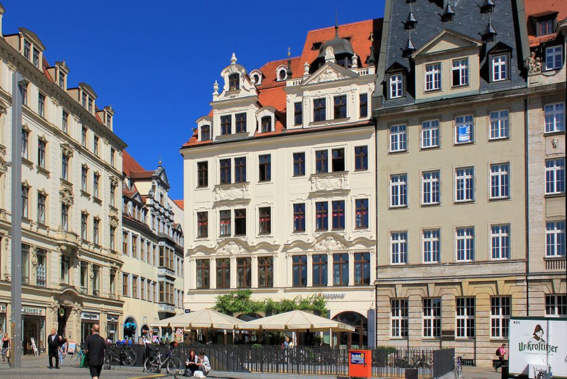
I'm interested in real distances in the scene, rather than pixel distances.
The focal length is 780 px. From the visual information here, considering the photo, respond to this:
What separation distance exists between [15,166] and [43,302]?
78.4 ft

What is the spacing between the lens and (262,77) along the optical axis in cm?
5391

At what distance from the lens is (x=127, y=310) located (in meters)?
65.2

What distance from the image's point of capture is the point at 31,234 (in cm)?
4772

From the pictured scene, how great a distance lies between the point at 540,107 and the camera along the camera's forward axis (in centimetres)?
3981

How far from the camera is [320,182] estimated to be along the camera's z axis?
45562 millimetres

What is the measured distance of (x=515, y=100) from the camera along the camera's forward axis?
40469 mm

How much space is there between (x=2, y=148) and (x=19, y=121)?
1836cm

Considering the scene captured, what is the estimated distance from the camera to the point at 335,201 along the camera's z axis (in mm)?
45062

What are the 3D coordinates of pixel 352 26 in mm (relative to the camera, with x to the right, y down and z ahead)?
(4590, -10901, 51969)

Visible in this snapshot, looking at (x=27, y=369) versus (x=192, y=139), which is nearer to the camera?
(x=27, y=369)

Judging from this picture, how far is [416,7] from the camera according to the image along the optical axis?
47.3 meters

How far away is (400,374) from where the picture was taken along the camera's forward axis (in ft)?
91.5

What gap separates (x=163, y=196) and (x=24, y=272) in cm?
2964

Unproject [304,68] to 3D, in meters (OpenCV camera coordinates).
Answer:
(1.30, -7.57, 48.62)

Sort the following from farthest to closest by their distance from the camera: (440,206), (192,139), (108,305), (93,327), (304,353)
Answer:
(108,305)
(192,139)
(440,206)
(304,353)
(93,327)

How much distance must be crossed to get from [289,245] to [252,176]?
496cm

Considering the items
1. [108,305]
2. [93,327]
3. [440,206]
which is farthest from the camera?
[108,305]

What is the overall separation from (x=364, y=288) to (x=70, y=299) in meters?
21.8

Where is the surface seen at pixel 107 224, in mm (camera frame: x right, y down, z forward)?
(-13765, 2711, 60875)

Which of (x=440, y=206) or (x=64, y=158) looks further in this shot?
(x=64, y=158)

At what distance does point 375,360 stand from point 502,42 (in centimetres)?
2146

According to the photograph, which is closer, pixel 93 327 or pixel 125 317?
pixel 93 327
